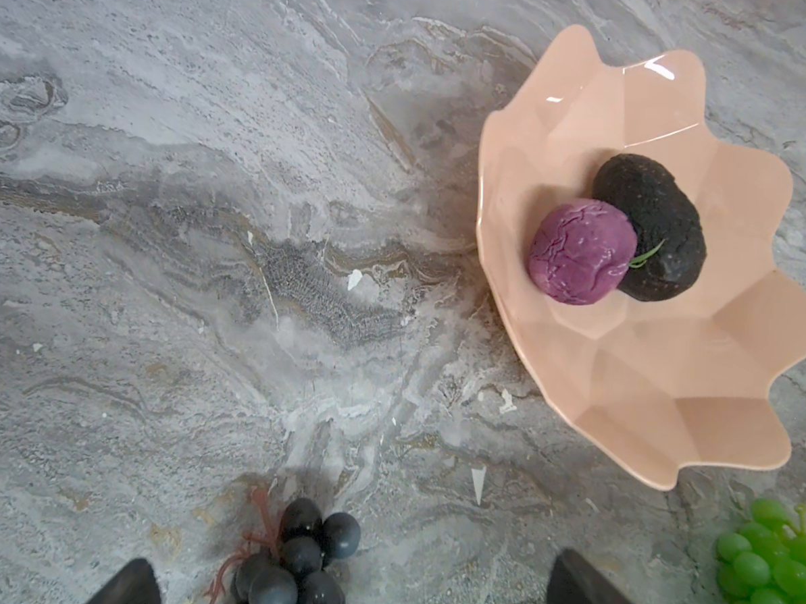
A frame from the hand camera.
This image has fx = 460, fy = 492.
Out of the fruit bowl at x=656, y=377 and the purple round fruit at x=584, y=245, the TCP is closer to the purple round fruit.
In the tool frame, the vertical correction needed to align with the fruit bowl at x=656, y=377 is 7.7 cm down.
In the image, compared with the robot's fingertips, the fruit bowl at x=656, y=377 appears higher.
